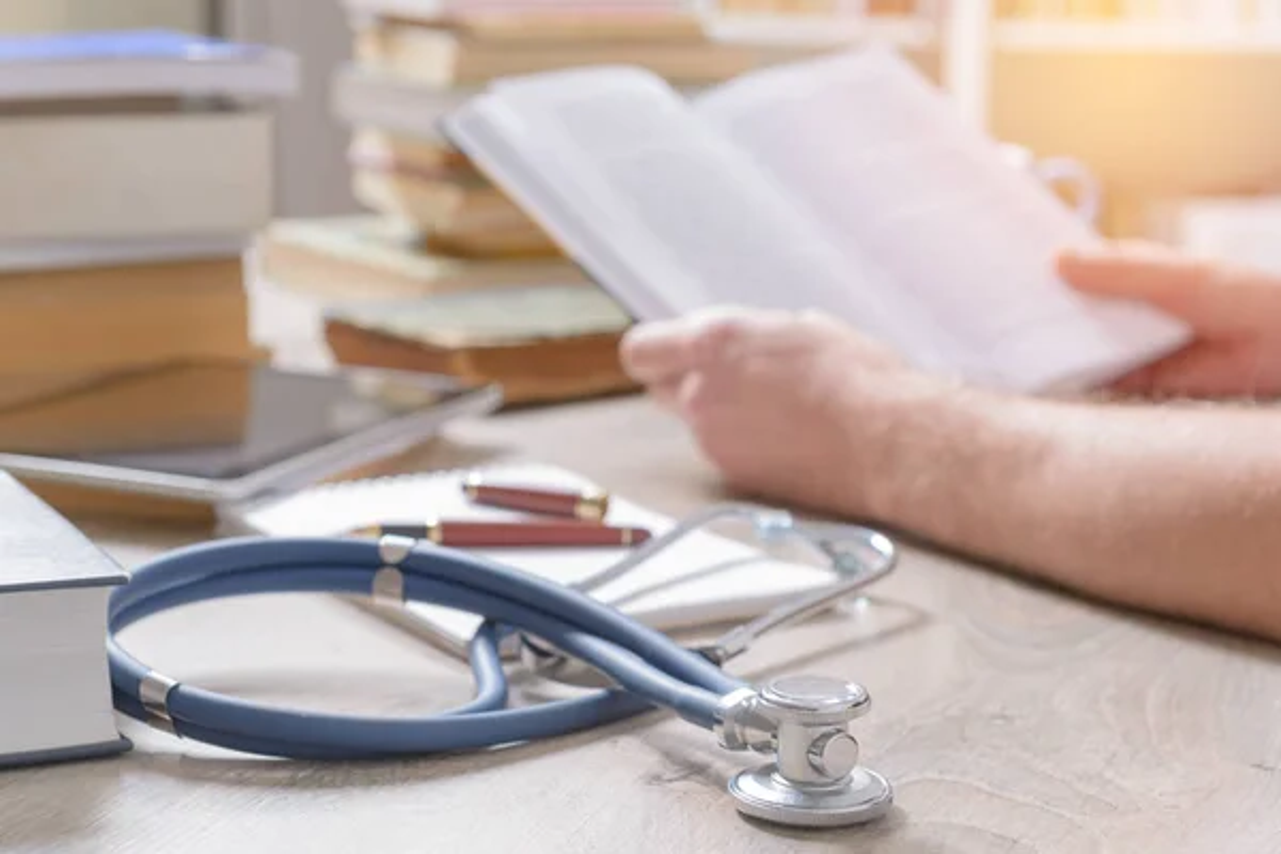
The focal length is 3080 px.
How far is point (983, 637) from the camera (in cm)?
98.7
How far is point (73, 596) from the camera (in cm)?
84.3
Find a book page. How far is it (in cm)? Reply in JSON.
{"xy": [669, 206], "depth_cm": 125.8}
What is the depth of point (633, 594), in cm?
99.5
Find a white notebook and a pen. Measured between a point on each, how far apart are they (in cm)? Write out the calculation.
White notebook: pixel (639, 594), depth ~ 99.6 cm
Pen: pixel (511, 534), depth ~ 103.6 cm
Offset across the image ~ 4.7 cm
Depth offset = 103.6 - 99.6 = 4.0 cm
Total distance = sqrt(offset across the image**2 + depth offset**2) = sqrt(4.7**2 + 4.0**2) = 6.2 cm
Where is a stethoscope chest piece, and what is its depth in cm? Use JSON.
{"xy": [803, 754], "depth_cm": 83.1}
